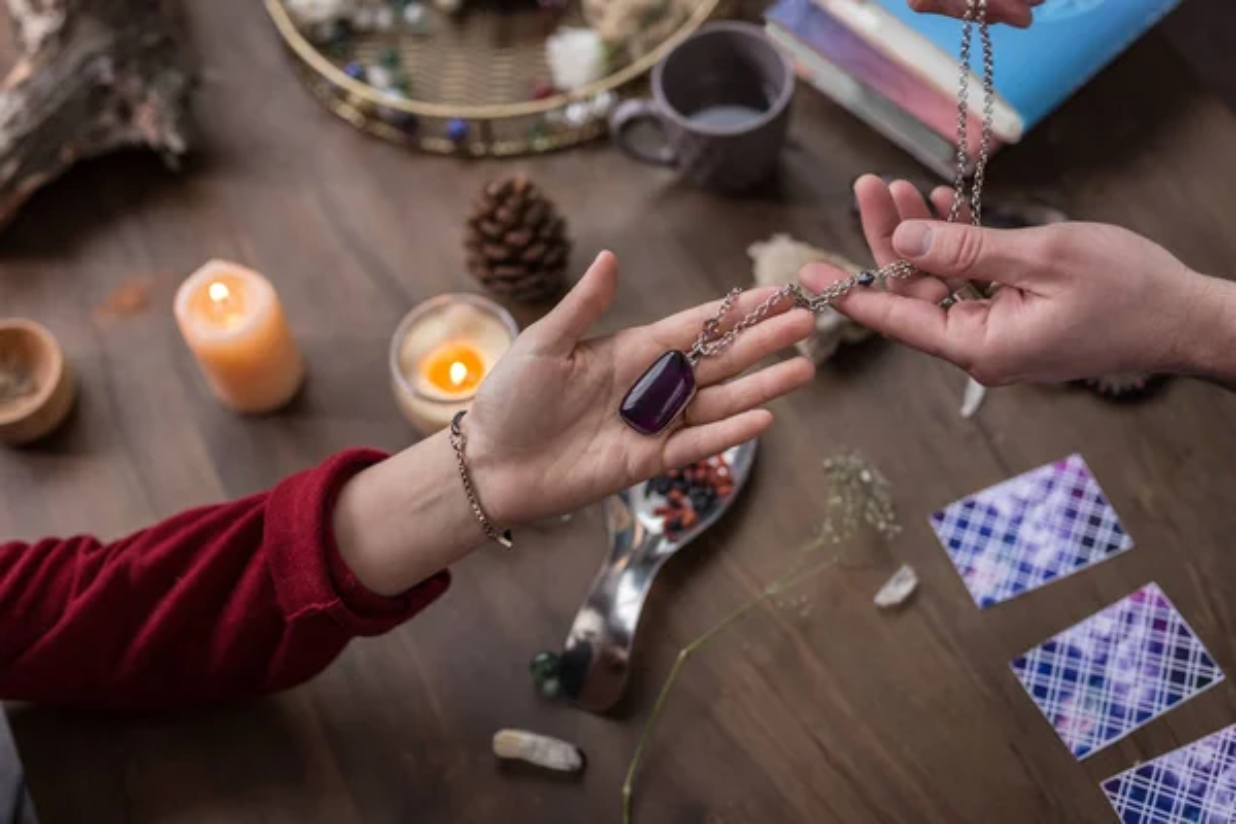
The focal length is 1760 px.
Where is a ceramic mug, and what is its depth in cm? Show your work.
Location: (713, 108)
Endpoints: (643, 161), (783, 54)
Size in pixels = sqrt((783 - 643)**2 + (161 - 54)**2) = 176 px
Real size ~ 10.6 cm
Depth = focal length * real size / size in pixels = 1760 * 10.6 / 176 = 106.0 cm
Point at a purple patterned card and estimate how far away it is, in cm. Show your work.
Location: (1117, 670)
Endpoints: (1037, 703), (1195, 637)
Size in pixels = sqrt((1195 - 1037)**2 + (703 - 637)**2) = 171 px
Real size ~ 9.2 cm
Depth = focal length * real size / size in pixels = 1760 * 9.2 / 171 = 94.7 cm
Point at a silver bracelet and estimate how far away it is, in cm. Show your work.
Location: (472, 491)
Endpoints: (452, 421), (507, 548)
Size in pixels = sqrt((507 - 452)**2 + (548 - 421)**2) = 138 px
Real size ~ 7.3 cm
Depth = focal length * real size / size in pixels = 1760 * 7.3 / 138 = 93.1 cm
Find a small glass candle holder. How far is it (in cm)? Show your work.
Location: (445, 357)
Endpoints: (404, 417), (487, 299)
Size in pixels = sqrt((487 - 404)**2 + (417 - 299)**2) = 144 px
Real size ~ 8.2 cm
Depth = focal length * real size / size in pixels = 1760 * 8.2 / 144 = 100.2 cm
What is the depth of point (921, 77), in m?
1.046
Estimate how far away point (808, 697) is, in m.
0.949
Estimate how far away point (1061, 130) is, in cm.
109.4
